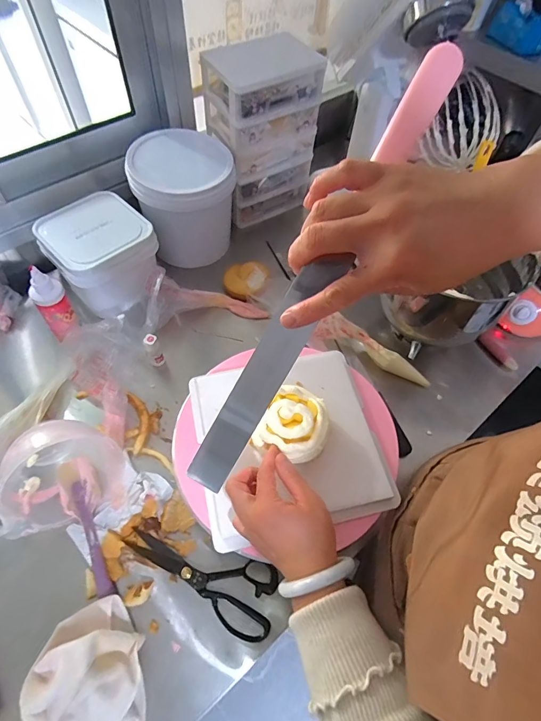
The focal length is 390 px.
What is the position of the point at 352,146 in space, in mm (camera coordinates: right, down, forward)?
(178, -463, 850)

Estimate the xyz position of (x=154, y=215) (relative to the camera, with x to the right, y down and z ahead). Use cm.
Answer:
(-21.7, -27.1, 73.5)

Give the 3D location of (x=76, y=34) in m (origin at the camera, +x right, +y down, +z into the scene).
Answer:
(-0.725, -1.218, 1.465)

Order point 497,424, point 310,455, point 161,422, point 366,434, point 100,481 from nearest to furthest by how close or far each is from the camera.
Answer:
point 310,455 < point 366,434 < point 100,481 < point 161,422 < point 497,424

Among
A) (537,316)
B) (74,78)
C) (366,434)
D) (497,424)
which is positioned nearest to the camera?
(366,434)

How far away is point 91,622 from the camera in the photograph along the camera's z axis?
1.604 ft

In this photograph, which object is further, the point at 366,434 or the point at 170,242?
the point at 170,242

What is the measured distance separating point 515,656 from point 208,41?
995 mm

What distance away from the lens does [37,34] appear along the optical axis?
1.607m

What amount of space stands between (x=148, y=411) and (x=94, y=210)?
0.387 m

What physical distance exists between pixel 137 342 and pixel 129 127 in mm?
459

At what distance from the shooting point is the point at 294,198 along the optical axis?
0.936 metres

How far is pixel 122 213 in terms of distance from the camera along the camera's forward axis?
0.721 metres

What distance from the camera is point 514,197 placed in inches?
9.37

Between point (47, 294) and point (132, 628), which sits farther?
point (47, 294)

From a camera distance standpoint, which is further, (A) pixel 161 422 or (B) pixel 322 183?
(A) pixel 161 422

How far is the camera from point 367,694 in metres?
0.310

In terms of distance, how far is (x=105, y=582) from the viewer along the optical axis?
20.64 inches

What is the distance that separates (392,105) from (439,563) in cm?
80.4

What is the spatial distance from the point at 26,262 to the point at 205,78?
510 millimetres

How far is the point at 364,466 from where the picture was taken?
0.494 m

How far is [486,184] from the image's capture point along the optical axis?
242 millimetres

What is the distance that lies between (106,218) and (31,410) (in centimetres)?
35.9
